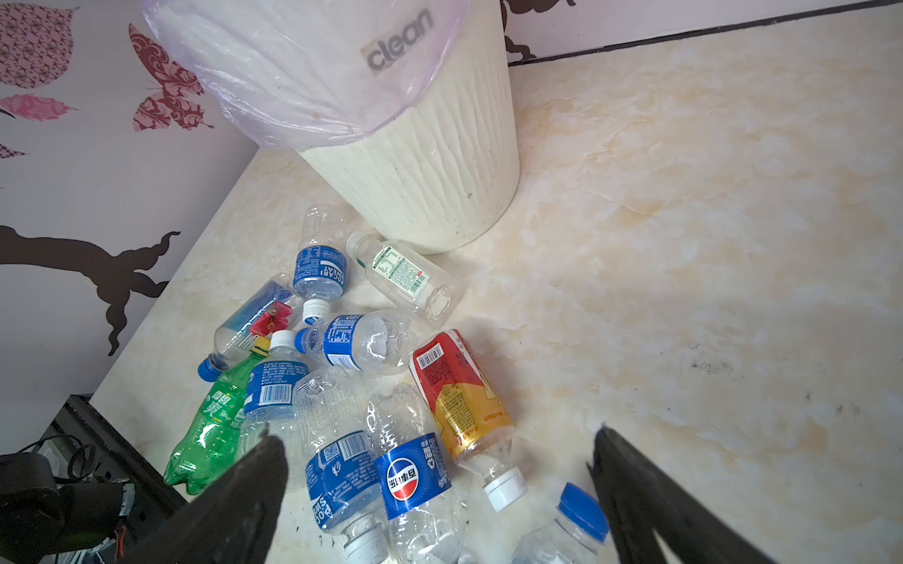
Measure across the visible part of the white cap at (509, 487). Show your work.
Actual span ≈ 2.9 cm
Edges: (489, 500), (523, 478)
Span in the image = √((523 - 489)² + (500 - 478)²) = 40 px
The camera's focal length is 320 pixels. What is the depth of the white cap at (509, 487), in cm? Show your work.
Depth = focal length · actual span / span in the image = 320 · 2.9 / 40 = 23.2 cm
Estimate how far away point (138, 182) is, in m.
0.618
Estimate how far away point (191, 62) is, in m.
0.209
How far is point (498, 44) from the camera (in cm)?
26.6
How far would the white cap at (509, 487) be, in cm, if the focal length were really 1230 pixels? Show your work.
Depth = focal length · actual span / span in the image = 1230 · 2.9 / 40 = 89.2 cm
